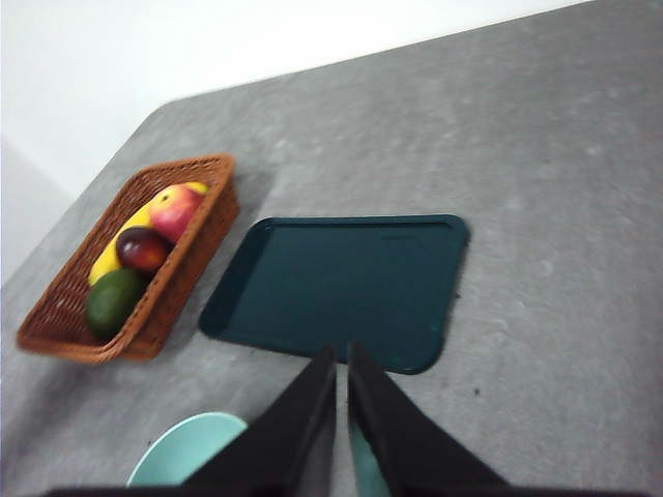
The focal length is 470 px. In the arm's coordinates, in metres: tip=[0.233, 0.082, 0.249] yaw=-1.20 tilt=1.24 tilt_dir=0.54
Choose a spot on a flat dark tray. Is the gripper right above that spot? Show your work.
Flat dark tray: pixel (342, 290)
Spot straight below the gripper: below the picture
Gap right in the picture ≈ -0.099 m
Gap up in the picture ≈ 0.231 m
Picture right, in the arm's axes = (cos(yaw), sin(yaw)) = (cos(-1.20), sin(-1.20)) = (0.362, -0.932)
Picture up, in the arm's axes = (-sin(yaw), cos(yaw)) = (0.932, 0.362)
Move = gap right × picture right + gap up × picture up = -0.099 × (0.362, -0.932) + 0.231 × (0.932, 0.362) = (0.179, 0.176) m
New position = tip + move = (0.233, 0.082) + (0.179, 0.176) = (0.412, 0.258) m
Distance to move = √(0.179² + 0.176²) = 0.251 m
Lined up (within 0.02 m)? 0.251 ≥ 0.02, so no
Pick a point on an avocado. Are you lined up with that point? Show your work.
Avocado: pixel (112, 301)
Spot straight below the gripper: below the picture
Gap right in the picture ≈ -0.335 m
Gap up in the picture ≈ 0.253 m
Picture right, in the arm's axes = (cos(yaw), sin(yaw)) = (cos(-1.20), sin(-1.20)) = (0.362, -0.932)
Picture up, in the arm's axes = (-sin(yaw), cos(yaw)) = (0.932, 0.362)
Move = gap right × picture right + gap up × picture up = -0.335 × (0.362, -0.932) + 0.253 × (0.932, 0.362) = (0.115, 0.404) m
New position = tip + move = (0.233, 0.082) + (0.115, 0.404) = (0.348, 0.486) m
Distance to move = √(0.115² + 0.404²) = 0.420 m
Lined up (within 0.02 m)? 0.420 ≥ 0.02, so no
